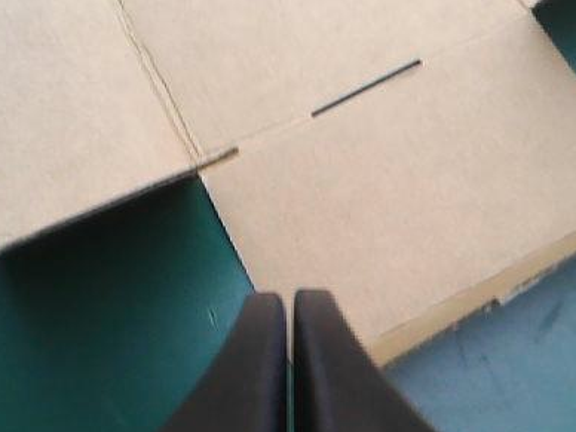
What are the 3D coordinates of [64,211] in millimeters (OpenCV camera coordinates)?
(-101, -2, 334)

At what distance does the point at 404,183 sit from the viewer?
0.336 meters

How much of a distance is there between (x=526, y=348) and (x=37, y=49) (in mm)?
264

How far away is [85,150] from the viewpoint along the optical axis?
0.339 m

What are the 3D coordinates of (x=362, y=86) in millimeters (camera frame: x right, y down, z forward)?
(36, -62, 347)

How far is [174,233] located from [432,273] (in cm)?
11.6

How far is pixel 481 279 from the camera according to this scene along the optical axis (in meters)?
0.325

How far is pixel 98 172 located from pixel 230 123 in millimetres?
65

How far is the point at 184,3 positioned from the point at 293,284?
0.150 m

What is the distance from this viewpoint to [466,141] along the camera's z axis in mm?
339

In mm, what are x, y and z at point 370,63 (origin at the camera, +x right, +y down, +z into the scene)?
(40, -74, 350)

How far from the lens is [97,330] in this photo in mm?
324

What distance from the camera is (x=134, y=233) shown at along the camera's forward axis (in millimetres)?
333

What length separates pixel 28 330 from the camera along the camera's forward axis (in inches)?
12.79

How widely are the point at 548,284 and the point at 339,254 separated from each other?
0.091 m

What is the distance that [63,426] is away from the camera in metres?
0.315

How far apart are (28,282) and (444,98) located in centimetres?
20.8

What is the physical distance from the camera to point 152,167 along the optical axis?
0.341 metres
